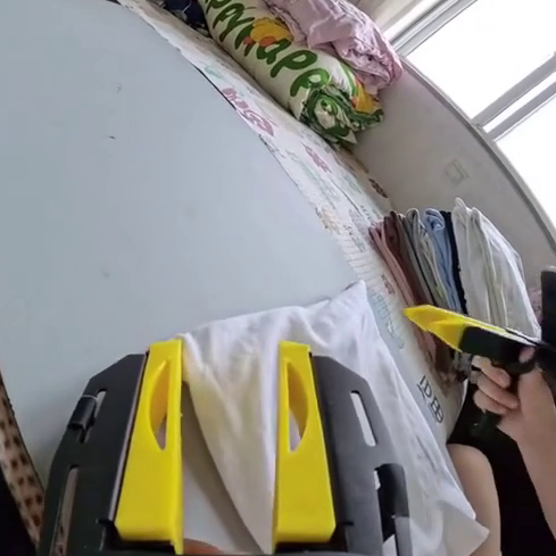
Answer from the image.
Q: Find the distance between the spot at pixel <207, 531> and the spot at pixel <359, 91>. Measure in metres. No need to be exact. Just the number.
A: 1.85
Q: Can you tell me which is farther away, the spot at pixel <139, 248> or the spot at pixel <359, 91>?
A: spot at pixel <359, 91>
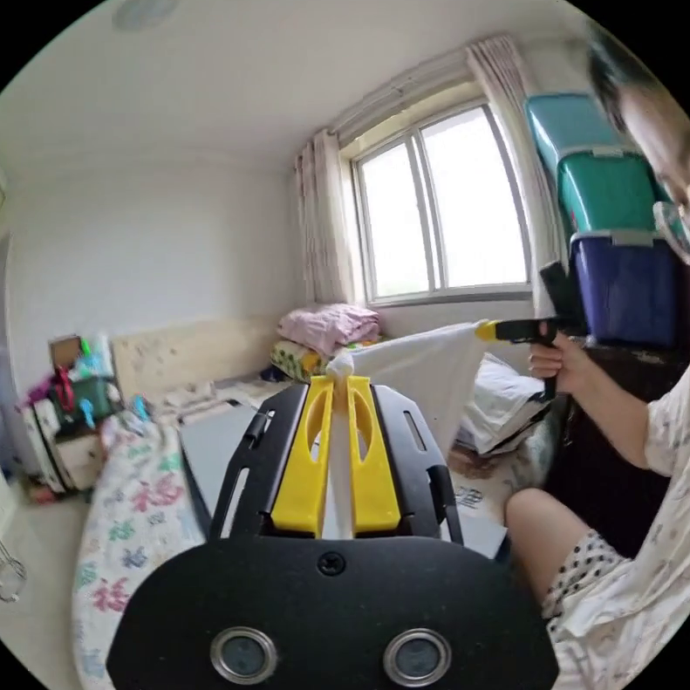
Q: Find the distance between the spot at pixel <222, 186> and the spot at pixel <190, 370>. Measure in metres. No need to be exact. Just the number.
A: 2.26
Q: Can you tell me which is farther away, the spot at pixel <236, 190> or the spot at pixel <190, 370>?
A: spot at pixel <236, 190>
